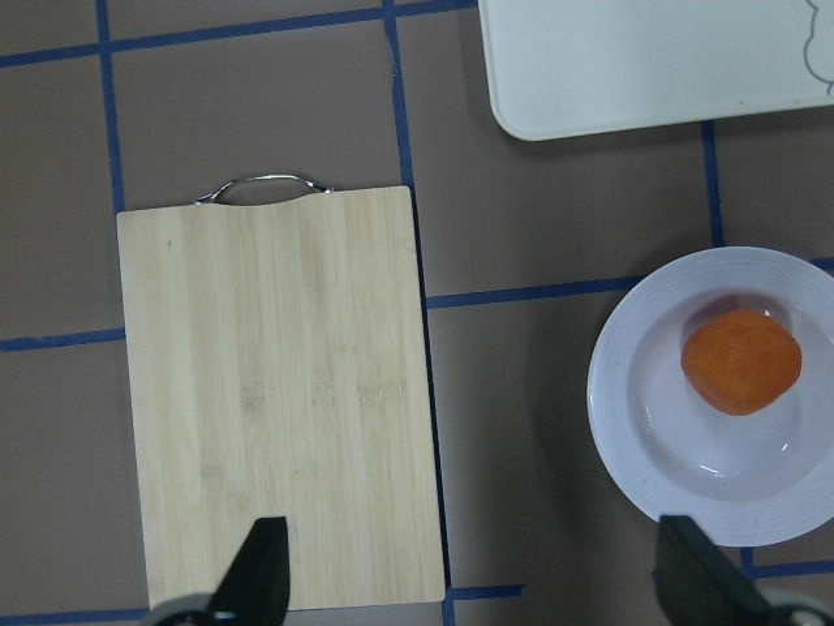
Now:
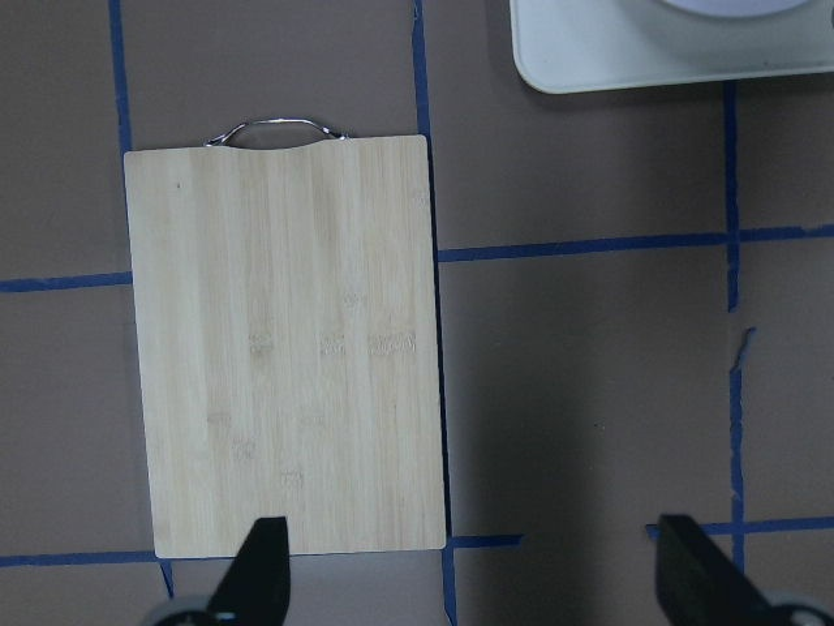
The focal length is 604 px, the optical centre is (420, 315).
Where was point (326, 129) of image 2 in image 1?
[311, 183]
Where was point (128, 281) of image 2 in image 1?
[122, 336]
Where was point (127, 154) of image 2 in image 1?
[119, 214]
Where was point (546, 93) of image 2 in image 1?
[526, 140]
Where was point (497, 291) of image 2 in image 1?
[486, 336]
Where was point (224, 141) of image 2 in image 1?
[213, 199]
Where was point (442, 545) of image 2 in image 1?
[441, 597]
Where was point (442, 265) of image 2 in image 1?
[430, 312]
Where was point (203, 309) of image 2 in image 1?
[196, 363]
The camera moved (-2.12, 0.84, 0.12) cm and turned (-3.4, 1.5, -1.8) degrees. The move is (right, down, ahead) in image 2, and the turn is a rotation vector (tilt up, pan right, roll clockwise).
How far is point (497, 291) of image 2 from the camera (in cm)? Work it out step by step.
Match in image 1: (486, 336)
Lens distortion: small
Without the rotation = (486, 336) rotated by (3.4, -1.5, 1.8) degrees = (470, 302)
Shift in x = 470 - 497 = -27 px
Pixels from centre = 470 - 420 = 50 px
Depth = (focal length * move right - pixels from centre * move ahead) / shift = (604 * (-2.12) - 50 * 0.12) / (-27) = (-1280.48 - 6) / (-27) = -1286.48 / (-27) = 47.6 cm
